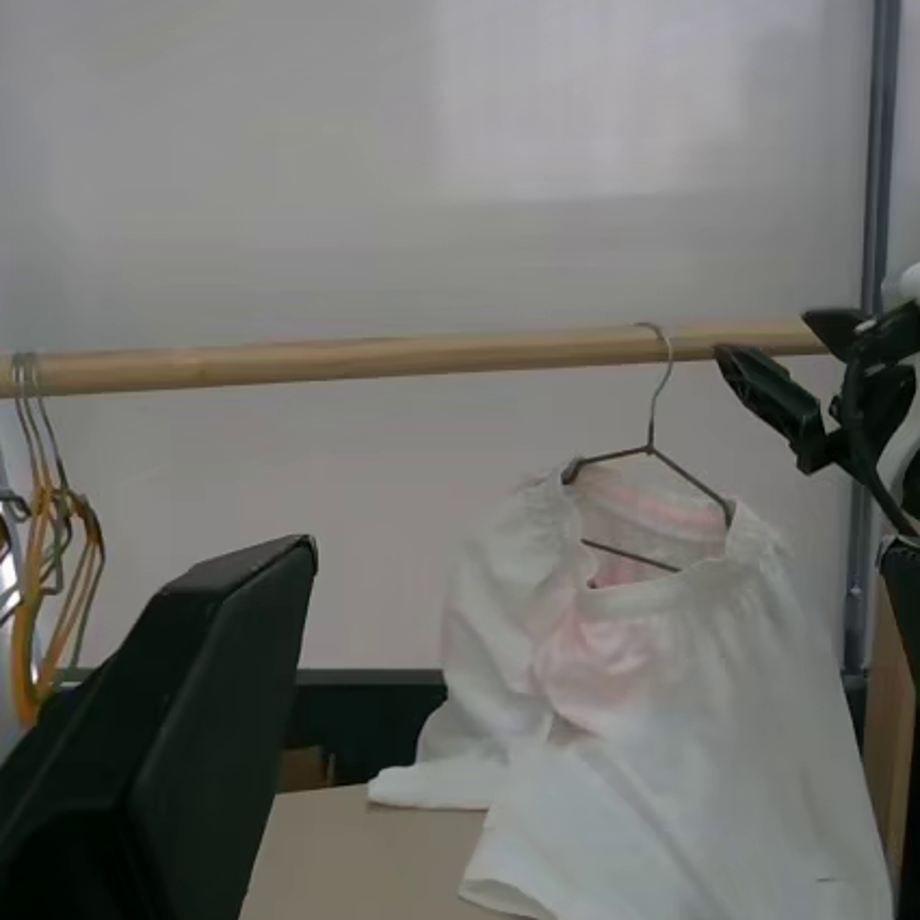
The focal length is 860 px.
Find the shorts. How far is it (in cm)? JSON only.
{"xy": [669, 739], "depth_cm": 60.2}
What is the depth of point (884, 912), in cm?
50.6
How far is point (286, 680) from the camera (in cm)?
9.6
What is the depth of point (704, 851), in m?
0.540
